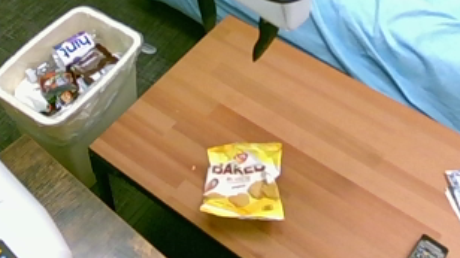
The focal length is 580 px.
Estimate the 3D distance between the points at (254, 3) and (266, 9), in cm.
1.9
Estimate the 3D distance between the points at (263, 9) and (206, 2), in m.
0.11
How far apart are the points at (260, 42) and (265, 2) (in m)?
0.08
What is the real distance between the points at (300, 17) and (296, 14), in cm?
1.4
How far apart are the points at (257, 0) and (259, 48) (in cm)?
8.6
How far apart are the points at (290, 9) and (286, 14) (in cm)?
1.3
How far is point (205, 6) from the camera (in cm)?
81.9
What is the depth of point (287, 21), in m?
0.69
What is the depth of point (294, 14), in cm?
68.5
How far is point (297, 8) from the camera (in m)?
0.68
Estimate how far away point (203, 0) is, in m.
0.81
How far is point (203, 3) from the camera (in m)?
0.82
